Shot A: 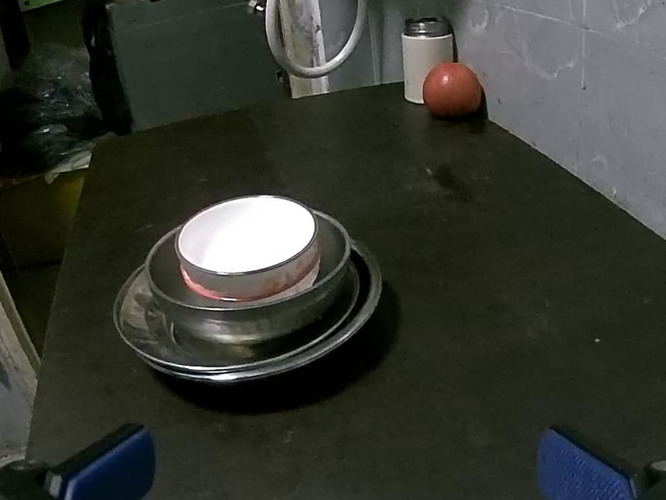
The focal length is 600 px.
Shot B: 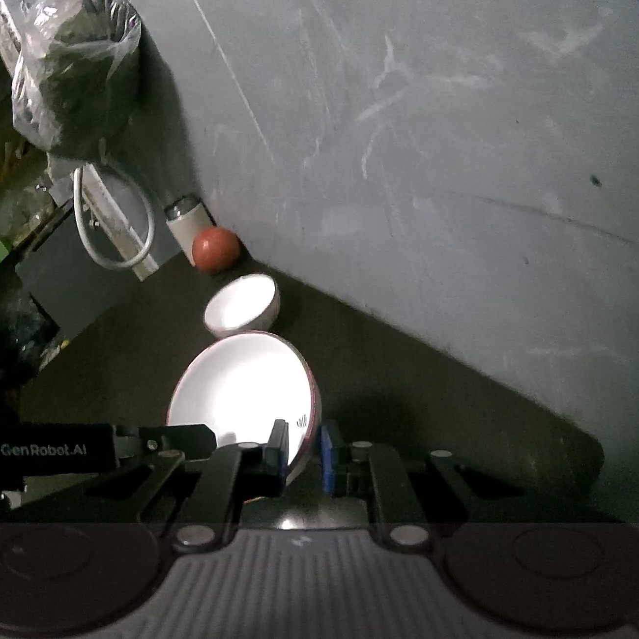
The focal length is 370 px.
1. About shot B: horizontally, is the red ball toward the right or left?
left
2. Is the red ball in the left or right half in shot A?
right
